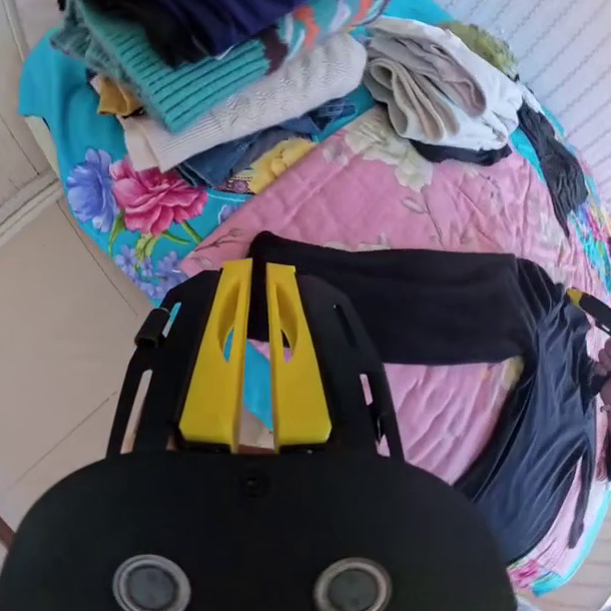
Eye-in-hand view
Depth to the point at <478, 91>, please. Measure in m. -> Approximately 0.309m.
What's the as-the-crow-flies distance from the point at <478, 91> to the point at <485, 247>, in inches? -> Roughly 10.4in in a straight line.
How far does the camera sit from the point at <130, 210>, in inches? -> 12.1in or so.
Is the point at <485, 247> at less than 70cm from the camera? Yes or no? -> yes
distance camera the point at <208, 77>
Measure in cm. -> Estimated at 17.6cm.
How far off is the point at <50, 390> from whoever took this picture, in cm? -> The depth is 70.2cm.
